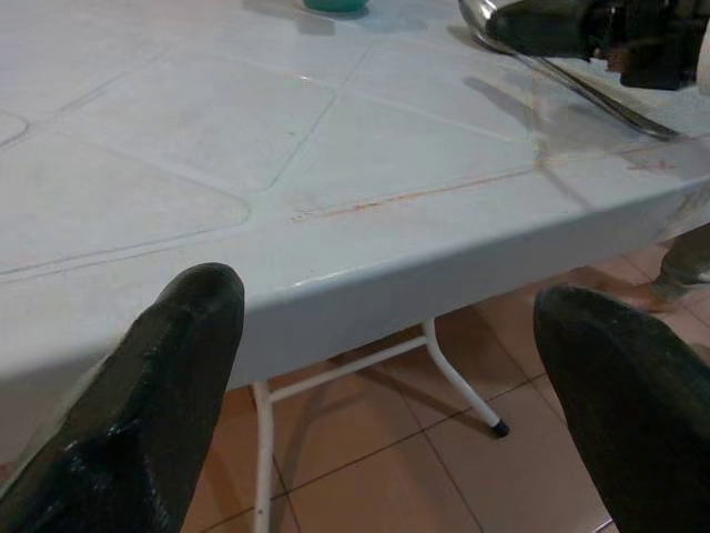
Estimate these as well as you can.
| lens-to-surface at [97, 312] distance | 12.5 centimeters |
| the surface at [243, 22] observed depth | 31.5 centimeters |
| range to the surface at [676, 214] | 22.9 centimeters |
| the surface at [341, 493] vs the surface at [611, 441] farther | the surface at [341, 493] |
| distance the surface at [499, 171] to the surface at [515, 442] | 81.8 centimeters |
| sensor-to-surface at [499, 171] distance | 20.7 centimeters |
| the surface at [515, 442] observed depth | 88.5 centimeters |
